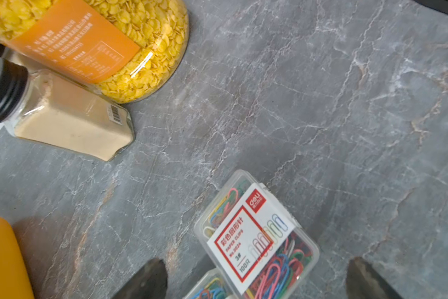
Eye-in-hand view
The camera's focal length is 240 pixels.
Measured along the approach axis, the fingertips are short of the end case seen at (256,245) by 3.3 centimeters.
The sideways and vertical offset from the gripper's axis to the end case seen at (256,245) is 0.1 centimeters left and 2.7 centimeters down.
